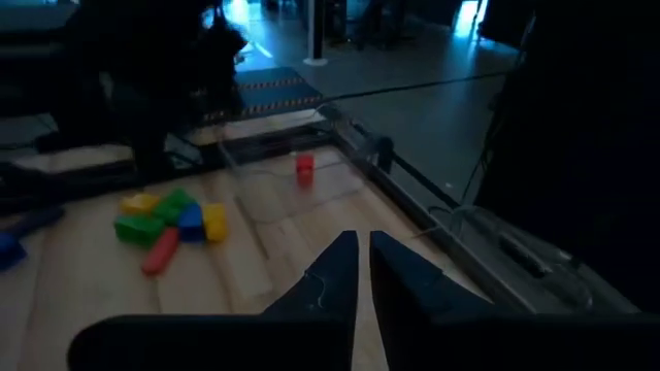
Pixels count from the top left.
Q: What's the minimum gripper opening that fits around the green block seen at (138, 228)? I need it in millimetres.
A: 41 millimetres.
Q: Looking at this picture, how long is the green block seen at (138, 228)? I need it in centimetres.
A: 6.5 centimetres.
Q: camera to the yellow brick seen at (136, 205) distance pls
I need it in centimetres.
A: 50.9 centimetres.
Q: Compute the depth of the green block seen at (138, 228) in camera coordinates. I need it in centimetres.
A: 47.1 centimetres.
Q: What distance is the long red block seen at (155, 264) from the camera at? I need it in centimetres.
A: 44.4 centimetres.
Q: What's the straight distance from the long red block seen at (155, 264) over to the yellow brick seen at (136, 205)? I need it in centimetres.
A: 11.7 centimetres.
